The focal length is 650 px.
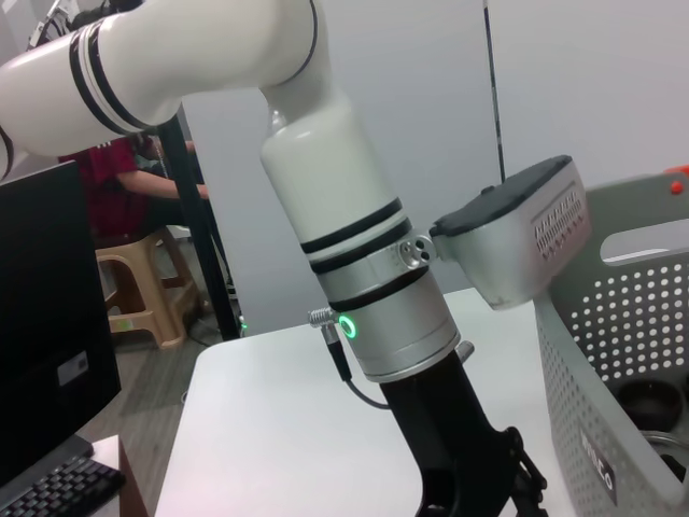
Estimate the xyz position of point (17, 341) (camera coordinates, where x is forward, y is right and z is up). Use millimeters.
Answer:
(775, -392, -93)

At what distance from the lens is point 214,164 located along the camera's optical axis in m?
0.813

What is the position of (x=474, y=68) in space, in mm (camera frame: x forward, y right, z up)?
(806, 151, 239)

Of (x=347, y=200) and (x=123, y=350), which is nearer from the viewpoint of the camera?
(x=347, y=200)

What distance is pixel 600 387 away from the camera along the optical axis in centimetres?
31.8

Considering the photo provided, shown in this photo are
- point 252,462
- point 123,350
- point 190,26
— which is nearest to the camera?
point 190,26

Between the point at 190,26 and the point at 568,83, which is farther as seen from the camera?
the point at 568,83

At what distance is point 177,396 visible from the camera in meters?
2.092

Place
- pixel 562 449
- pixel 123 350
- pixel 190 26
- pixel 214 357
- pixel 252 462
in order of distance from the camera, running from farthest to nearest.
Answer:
pixel 123 350 > pixel 214 357 > pixel 252 462 > pixel 562 449 > pixel 190 26

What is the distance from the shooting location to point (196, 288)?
2.686 metres

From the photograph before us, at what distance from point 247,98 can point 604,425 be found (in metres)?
0.605

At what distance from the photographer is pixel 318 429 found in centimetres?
59.4

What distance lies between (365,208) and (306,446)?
29.9 cm

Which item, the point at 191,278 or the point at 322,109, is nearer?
the point at 322,109

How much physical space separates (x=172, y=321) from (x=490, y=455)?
218.9cm

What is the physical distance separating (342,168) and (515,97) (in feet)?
1.777

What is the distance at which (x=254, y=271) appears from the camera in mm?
873

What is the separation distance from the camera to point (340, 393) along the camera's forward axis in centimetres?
63.8

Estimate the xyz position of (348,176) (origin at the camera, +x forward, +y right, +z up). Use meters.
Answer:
(0.348, -0.001, 0.046)

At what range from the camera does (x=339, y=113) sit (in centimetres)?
35.2

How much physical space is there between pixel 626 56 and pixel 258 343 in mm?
560

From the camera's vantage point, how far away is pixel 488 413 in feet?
1.855

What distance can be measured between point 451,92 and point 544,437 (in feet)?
1.506
